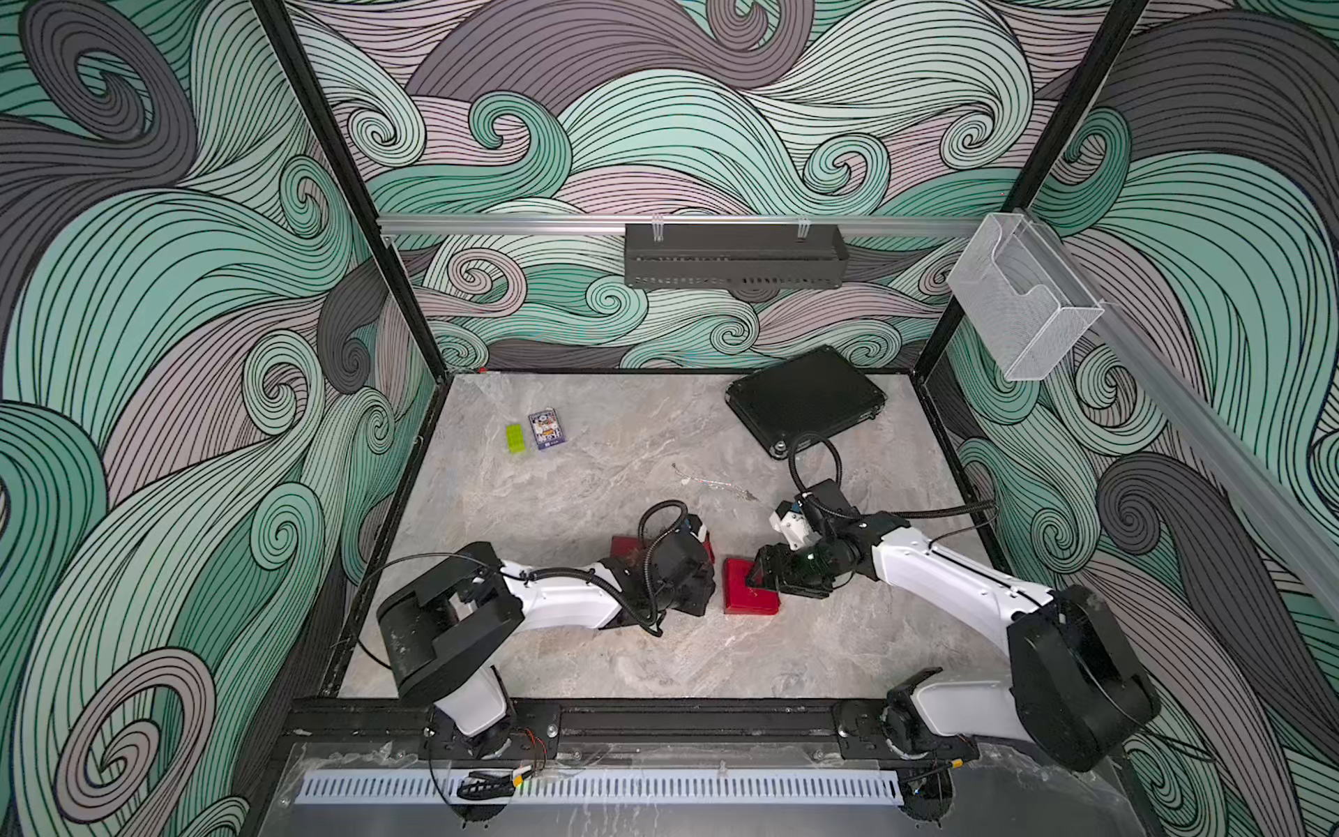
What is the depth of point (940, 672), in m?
0.661
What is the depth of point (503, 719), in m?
0.631
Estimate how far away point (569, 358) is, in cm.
124.2
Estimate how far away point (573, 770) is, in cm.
72.3
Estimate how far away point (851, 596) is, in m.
0.885
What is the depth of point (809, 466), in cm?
106.3
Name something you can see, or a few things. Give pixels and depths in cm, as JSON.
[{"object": "white slotted cable duct", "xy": [723, 787], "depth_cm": 70.9}, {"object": "black base rail", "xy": [850, 730], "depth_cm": 73.3}, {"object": "small card pack", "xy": [547, 428], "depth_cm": 110.4}, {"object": "black flat case", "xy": [791, 418], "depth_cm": 108.4}, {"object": "green small block", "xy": [516, 440], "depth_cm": 108.7}]
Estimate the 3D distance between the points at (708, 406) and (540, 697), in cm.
67.2
